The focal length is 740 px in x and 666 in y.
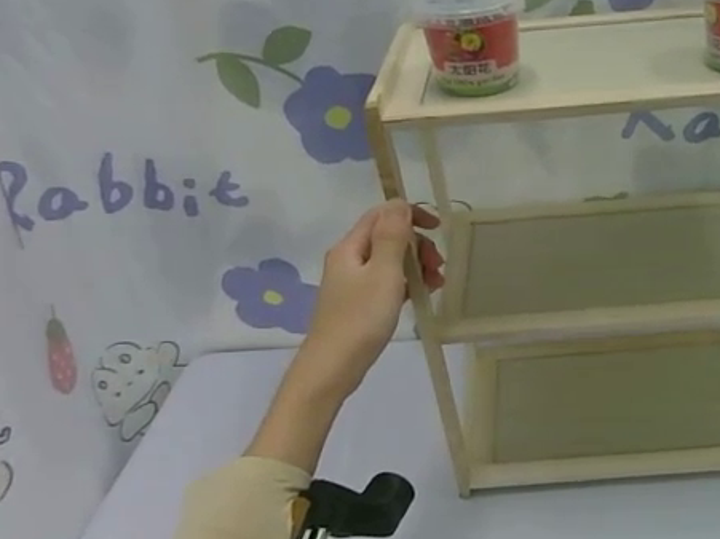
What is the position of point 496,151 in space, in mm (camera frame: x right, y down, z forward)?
(123, -120, 677)

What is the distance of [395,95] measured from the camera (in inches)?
18.27

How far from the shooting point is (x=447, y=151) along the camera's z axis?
2.215ft

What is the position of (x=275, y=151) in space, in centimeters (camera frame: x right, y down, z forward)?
(-8.0, -12.8, 75.6)

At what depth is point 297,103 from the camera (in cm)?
70.6

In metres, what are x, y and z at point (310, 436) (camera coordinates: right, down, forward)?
(-0.022, 0.096, 0.425)

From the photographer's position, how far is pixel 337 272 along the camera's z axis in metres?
0.472

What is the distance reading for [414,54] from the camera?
1.655 ft

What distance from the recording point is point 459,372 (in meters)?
0.810

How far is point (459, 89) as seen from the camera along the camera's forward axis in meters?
0.449

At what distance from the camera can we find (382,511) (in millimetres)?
429

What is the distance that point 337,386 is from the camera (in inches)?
17.22
